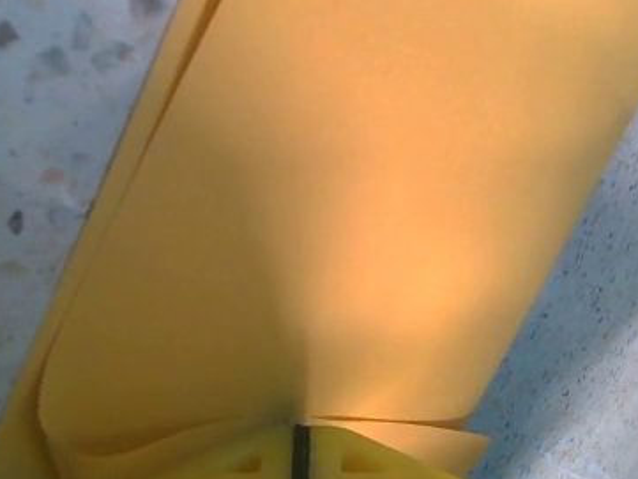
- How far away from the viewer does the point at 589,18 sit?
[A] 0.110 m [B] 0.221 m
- A
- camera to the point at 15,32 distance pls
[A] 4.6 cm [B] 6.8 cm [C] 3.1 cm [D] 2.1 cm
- A
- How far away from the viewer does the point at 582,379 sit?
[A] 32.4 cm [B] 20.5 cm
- B
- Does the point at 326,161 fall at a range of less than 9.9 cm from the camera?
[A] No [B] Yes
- B
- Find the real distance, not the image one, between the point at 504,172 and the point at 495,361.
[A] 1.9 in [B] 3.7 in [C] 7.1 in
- A
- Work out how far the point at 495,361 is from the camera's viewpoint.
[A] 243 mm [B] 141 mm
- B
